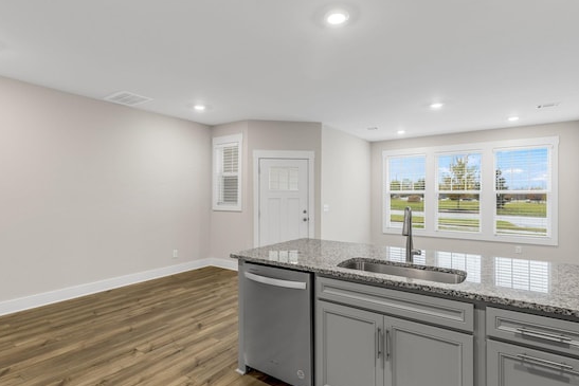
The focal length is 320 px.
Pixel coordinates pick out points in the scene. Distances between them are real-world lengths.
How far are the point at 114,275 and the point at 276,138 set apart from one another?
3238 mm

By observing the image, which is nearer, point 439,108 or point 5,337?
point 5,337

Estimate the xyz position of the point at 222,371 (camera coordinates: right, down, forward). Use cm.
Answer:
(-50, 134, 240)

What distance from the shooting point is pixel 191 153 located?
18.2 feet

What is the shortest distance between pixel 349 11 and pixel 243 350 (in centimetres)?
253

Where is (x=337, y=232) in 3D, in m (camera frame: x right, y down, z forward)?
(0.91, 0.76, 6.24)

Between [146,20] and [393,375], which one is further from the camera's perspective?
[146,20]

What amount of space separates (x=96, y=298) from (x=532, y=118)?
703cm

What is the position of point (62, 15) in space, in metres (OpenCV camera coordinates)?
(-1.62, -1.27, 2.27)

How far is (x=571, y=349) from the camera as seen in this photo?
52.3 inches

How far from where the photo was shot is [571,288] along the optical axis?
1572 millimetres

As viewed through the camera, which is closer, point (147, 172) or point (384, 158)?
point (147, 172)

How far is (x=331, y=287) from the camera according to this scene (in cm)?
195

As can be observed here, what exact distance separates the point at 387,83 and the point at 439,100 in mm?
1111

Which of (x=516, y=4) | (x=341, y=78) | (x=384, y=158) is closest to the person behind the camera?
(x=516, y=4)

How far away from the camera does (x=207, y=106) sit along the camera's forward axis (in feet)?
15.2

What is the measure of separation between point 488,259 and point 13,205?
4637 millimetres

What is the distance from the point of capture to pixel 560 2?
7.05 feet

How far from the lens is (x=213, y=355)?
2.64 metres

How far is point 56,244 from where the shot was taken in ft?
12.8

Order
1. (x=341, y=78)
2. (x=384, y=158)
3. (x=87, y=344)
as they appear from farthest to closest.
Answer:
(x=384, y=158)
(x=341, y=78)
(x=87, y=344)

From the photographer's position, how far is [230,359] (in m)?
2.59

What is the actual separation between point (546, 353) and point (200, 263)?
5.12m
